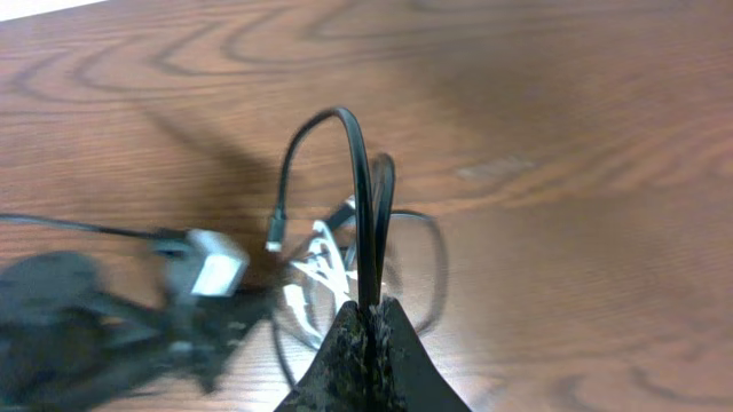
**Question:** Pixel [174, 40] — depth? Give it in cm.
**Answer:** 47.2 cm

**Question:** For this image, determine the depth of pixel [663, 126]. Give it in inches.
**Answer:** 15.7 in

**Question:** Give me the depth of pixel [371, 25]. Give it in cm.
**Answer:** 44.8 cm

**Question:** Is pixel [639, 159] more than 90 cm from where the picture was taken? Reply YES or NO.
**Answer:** NO

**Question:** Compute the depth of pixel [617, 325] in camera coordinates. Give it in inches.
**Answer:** 14.9 in

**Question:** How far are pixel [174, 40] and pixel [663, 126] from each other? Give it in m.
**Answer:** 0.586 m

